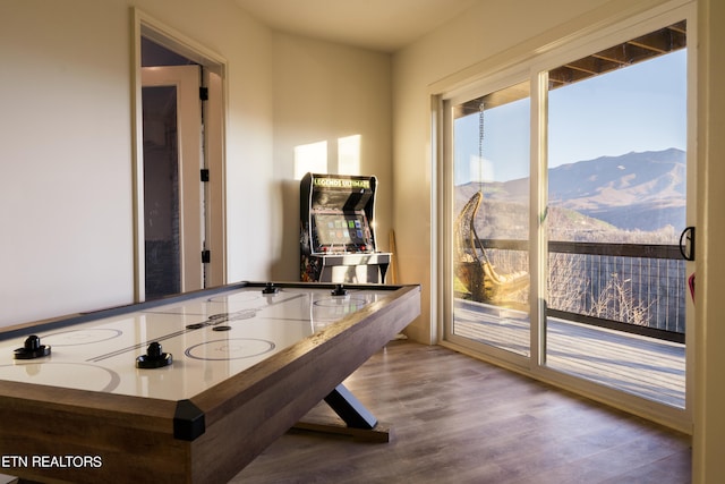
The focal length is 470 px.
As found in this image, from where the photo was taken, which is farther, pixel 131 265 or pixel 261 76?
pixel 261 76

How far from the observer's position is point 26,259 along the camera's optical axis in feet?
7.30

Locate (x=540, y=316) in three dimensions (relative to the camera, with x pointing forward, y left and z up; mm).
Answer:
(3453, -1324, -555)

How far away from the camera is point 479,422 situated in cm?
266

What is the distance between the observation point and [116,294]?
9.06ft

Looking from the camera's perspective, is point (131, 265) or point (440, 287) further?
point (440, 287)

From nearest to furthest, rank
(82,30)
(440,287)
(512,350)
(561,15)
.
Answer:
(82,30)
(561,15)
(512,350)
(440,287)

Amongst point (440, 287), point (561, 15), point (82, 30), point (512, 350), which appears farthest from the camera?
point (440, 287)

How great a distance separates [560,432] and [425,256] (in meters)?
2.25

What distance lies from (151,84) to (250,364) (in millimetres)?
3480

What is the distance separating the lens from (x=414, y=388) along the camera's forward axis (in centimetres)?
325

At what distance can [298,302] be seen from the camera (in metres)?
2.18

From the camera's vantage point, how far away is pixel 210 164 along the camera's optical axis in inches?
152

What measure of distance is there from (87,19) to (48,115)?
0.63 metres

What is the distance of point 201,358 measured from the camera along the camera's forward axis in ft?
3.97

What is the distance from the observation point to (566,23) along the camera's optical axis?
3.04 m

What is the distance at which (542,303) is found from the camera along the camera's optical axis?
3.44 meters

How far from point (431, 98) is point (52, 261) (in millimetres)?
3373

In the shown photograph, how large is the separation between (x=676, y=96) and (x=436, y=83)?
2.14m

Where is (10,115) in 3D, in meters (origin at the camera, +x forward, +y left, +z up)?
(2.15, 1.63, 0.59)

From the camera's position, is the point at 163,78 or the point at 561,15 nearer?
the point at 561,15

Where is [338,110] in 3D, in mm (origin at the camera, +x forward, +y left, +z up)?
(4758, 249, 1343)

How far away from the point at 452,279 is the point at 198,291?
2675 mm
